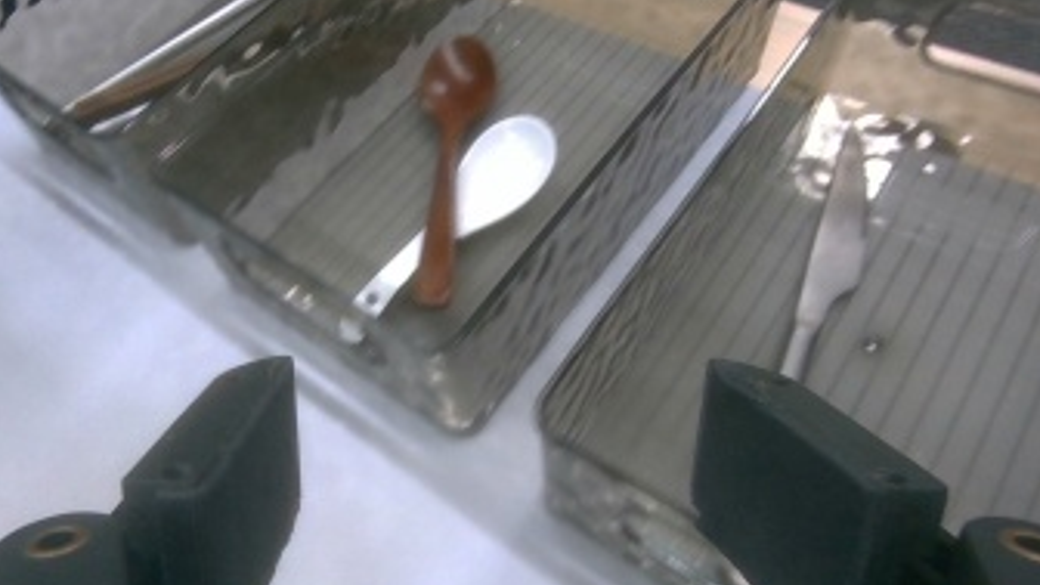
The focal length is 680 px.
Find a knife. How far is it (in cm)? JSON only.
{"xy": [834, 264], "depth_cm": 28.8}
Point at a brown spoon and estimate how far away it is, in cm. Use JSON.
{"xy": [456, 85], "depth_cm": 34.3}
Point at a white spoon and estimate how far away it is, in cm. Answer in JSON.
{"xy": [506, 162], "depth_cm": 31.4}
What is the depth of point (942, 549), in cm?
6.8
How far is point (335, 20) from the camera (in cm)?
32.9
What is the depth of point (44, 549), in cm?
6.4
